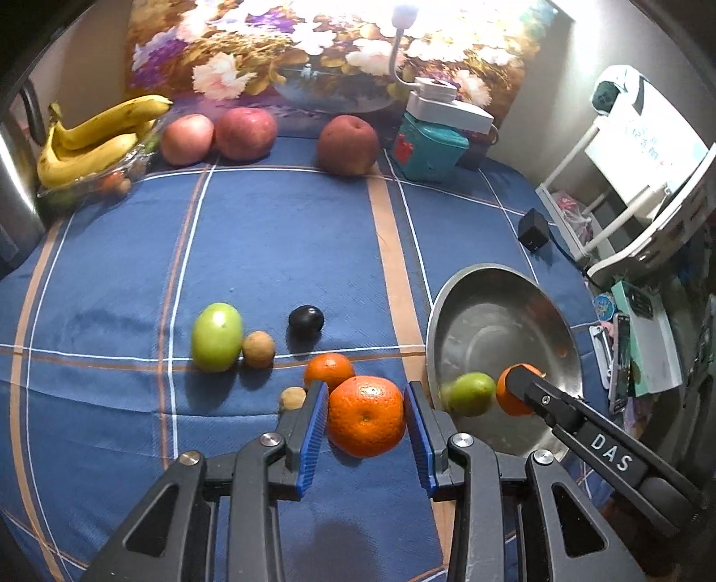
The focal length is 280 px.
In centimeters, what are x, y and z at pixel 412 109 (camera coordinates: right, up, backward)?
(6.4, 26.0, -27.2)

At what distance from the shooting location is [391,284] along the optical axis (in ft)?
0.853

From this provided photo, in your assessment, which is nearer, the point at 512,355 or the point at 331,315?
the point at 331,315

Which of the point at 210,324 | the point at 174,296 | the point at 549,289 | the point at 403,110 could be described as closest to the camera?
the point at 210,324

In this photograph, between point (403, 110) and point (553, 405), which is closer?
point (553, 405)

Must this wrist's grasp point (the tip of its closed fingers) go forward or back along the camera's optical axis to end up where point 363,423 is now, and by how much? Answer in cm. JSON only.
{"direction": "back", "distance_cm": 2.4}

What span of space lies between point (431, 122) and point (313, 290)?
262 mm

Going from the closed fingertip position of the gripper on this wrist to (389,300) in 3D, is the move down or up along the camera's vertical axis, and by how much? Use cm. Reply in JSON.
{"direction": "up", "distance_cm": 4.8}

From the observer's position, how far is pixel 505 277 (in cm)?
27.9

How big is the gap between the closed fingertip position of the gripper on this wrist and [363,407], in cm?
2.2

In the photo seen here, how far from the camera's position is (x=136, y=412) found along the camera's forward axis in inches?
5.83

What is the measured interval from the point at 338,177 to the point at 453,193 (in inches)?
6.94

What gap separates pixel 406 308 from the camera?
0.254m

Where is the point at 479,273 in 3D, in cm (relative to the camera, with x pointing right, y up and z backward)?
(12.1, 4.3, -26.3)

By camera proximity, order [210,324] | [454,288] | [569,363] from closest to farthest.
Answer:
[210,324], [454,288], [569,363]

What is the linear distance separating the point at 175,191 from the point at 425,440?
0.330 m

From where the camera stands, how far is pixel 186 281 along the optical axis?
203 mm

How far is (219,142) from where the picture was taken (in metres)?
0.247

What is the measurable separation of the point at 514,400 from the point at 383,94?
0.392m

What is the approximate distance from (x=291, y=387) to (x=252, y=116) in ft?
0.983

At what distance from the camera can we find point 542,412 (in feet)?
0.396

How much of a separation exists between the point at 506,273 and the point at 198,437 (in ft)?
1.095

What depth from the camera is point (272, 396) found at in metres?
0.189

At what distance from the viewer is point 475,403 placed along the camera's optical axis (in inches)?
7.48

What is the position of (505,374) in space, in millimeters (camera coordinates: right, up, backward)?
(98, -40, -166)

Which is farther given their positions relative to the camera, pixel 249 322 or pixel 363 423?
pixel 249 322

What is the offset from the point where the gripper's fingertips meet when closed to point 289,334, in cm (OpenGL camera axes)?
(-5.7, 2.0, -8.3)
